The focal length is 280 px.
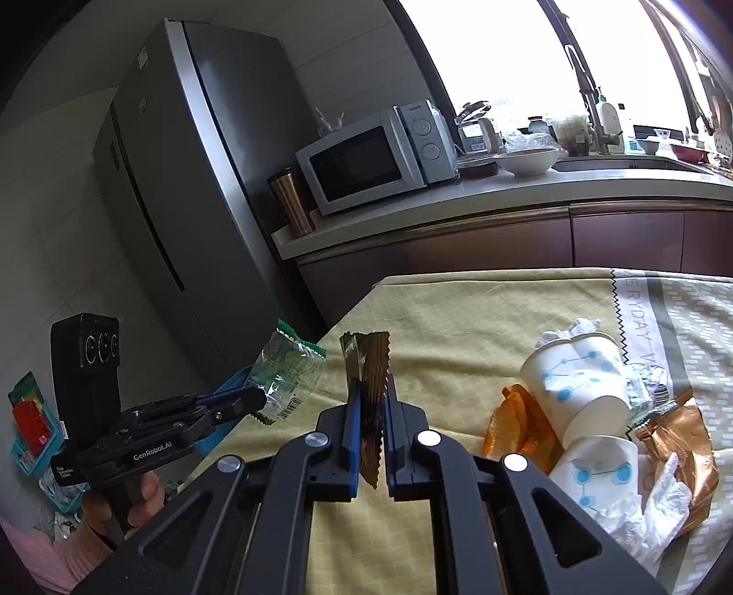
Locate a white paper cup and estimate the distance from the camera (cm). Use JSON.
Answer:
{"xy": [580, 389], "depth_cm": 13.5}

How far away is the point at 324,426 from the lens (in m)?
0.093

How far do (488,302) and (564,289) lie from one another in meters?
0.102

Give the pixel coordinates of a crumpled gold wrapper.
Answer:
[683, 435]

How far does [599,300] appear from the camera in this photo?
24.8 centimetres

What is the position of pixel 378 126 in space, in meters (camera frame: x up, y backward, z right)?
(0.510, -0.623, 0.026)

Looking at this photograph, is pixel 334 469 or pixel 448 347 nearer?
pixel 334 469

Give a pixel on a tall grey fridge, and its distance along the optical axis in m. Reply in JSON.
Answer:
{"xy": [193, 192], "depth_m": 0.642}

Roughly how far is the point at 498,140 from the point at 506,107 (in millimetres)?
300

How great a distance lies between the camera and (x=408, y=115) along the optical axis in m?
0.606

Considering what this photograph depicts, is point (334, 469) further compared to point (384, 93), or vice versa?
point (384, 93)

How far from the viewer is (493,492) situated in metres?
0.064

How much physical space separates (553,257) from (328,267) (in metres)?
0.561

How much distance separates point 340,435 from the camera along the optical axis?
8.7 cm

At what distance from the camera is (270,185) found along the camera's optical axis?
69.2cm

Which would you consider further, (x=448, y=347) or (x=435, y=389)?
(x=448, y=347)

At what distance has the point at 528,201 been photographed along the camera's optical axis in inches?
18.31

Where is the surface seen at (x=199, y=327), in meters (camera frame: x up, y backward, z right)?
(-0.043, -1.058, -0.728)

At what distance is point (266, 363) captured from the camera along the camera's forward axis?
20.2 centimetres

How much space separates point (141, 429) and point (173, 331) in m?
1.406
